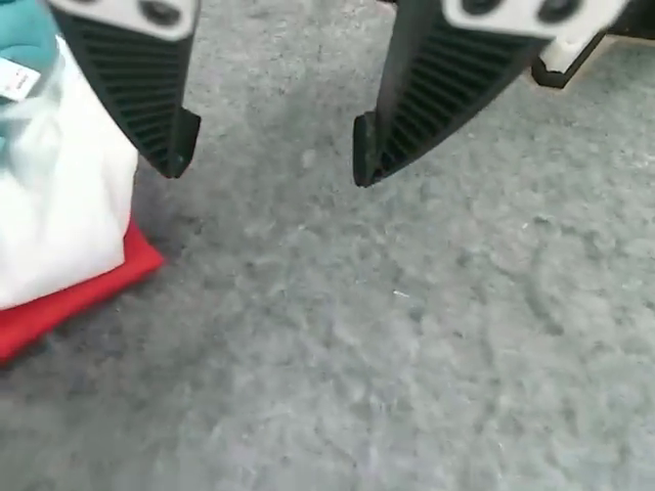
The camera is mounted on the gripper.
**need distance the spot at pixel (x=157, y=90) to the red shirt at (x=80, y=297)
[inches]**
Roughly 4.5 inches in a straight line.

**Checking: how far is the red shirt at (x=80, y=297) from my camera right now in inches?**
Approximately 7.0 inches.

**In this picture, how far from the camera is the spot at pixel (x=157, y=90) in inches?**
Looks like 3.7 inches.

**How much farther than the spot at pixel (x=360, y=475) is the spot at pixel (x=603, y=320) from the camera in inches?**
1.2 inches farther.

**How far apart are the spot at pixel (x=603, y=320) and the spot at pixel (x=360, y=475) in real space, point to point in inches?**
Approximately 4.7 inches.

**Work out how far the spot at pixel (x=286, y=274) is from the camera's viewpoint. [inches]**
I'd say 7.9 inches.

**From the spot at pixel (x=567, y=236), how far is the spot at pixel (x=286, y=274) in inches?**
It's about 5.1 inches.

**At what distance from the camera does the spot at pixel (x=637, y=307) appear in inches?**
Around 7.9 inches.

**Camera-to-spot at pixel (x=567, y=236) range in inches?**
About 8.5 inches from the camera.

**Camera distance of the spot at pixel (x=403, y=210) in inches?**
The depth is 8.6 inches.

